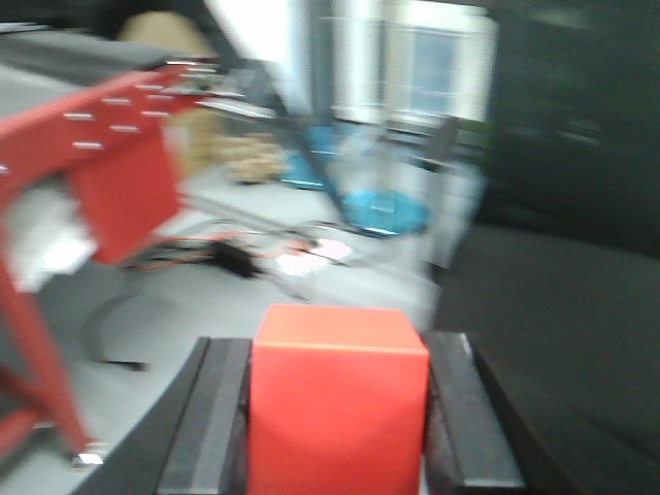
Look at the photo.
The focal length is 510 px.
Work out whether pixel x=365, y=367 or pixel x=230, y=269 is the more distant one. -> Pixel x=230, y=269.
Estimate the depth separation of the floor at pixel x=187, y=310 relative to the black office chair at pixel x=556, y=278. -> Looks like 0.48 m.
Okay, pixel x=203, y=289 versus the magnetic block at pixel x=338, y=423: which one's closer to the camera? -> Going with the magnetic block at pixel x=338, y=423.
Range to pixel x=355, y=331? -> The depth is 0.10 m.
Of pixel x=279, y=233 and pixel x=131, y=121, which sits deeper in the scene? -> Pixel x=279, y=233, it's more distant.
